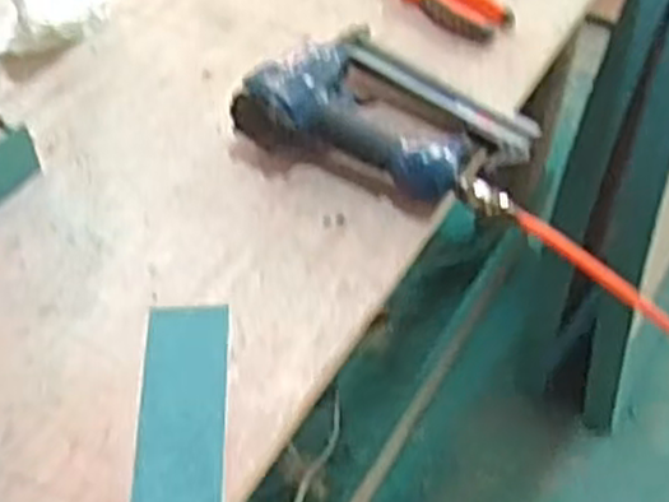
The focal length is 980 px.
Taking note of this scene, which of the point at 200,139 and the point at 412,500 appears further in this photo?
the point at 412,500

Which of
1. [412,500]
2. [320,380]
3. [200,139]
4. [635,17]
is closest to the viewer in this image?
[320,380]

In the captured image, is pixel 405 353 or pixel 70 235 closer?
pixel 70 235

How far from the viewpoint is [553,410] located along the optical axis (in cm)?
158.7

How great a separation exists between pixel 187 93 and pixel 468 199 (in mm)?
280

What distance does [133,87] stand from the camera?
0.904 m

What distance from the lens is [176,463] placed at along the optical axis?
1.846ft

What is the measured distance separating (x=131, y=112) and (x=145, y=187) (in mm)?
90

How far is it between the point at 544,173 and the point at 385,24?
2.161 ft

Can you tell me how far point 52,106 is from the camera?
2.915 ft

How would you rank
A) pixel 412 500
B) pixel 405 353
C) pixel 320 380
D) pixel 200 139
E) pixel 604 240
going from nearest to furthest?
pixel 320 380 → pixel 200 139 → pixel 604 240 → pixel 412 500 → pixel 405 353

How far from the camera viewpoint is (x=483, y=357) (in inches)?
61.95

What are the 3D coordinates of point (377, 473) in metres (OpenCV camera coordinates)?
(0.061, 0.311, 1.382)

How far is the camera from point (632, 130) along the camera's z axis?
49.18 inches

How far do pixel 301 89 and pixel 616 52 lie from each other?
0.542m

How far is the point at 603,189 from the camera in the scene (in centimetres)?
129.5

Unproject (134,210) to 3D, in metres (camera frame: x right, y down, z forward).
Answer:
(-0.166, -0.033, 0.821)

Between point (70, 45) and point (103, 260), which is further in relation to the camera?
point (70, 45)

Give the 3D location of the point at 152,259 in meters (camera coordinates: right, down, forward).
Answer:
(-0.146, 0.007, 0.795)

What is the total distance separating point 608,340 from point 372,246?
77.9cm

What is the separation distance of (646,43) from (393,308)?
28.42 inches

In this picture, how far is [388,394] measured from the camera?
63.13 inches

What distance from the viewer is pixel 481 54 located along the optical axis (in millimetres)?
943
